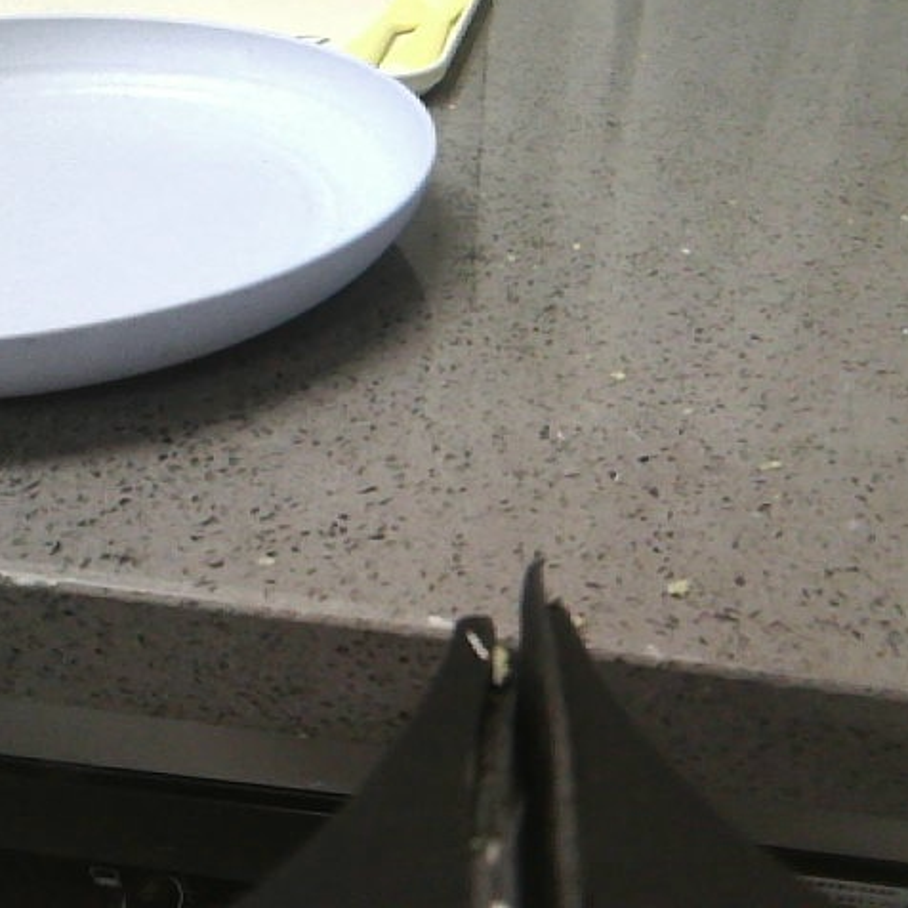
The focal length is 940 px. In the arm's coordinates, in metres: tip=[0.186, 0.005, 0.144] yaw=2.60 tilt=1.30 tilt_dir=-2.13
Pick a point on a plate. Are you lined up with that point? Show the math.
Plate: pixel (132, 193)
Going straight down, the gripper lands at: (512, 849)
Gap right in the image: about -0.116 m
Gap up in the image: about 0.208 m
Image right, in the arm's axes = (cos(yaw), sin(yaw)) = (cos(2.60), sin(2.60)) = (-0.857, 0.516)
Image up, in the arm's axes = (-sin(yaw), cos(yaw)) = (-0.516, -0.857)
Move = gap right * image right + gap up * image up = -0.116 * (-0.857, 0.516) + 0.208 * (-0.516, -0.857) = (-0.008, -0.238) m
New position = tip + move = (0.186, 0.005) + (-0.008, -0.238) = (0.178, -0.233) m
Length of the move = sqrt((-0.008)^2 + (-0.238)^2) = 0.238 m
Lined up (within 0.02 m)? 0.238 >= 0.02, so no
